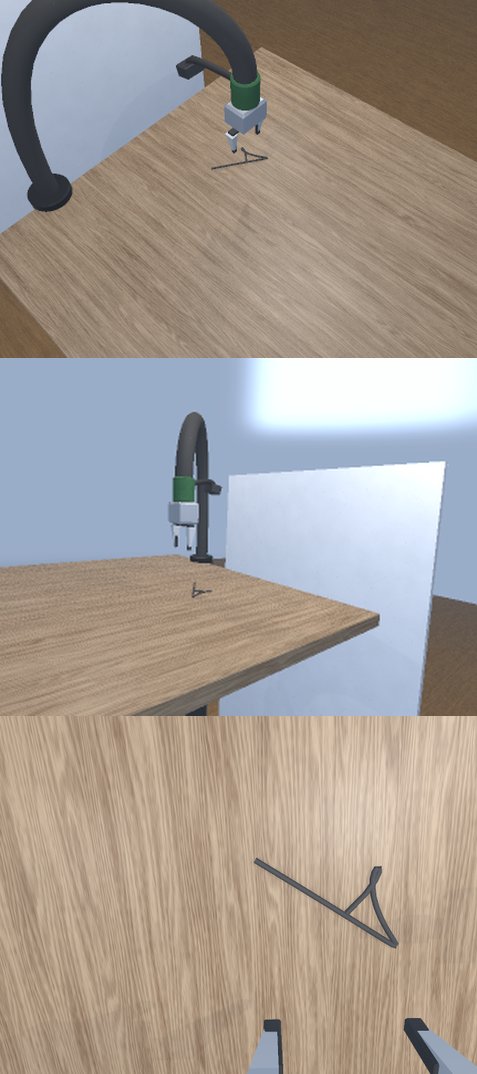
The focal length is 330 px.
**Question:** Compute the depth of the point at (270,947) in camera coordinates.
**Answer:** 26.5cm

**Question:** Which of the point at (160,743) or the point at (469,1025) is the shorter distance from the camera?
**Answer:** The point at (160,743)

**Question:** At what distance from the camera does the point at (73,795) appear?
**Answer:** 24.7cm

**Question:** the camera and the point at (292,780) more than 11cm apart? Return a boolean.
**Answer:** True

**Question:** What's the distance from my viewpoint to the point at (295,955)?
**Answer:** 26.5cm

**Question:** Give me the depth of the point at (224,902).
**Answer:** 25.9cm

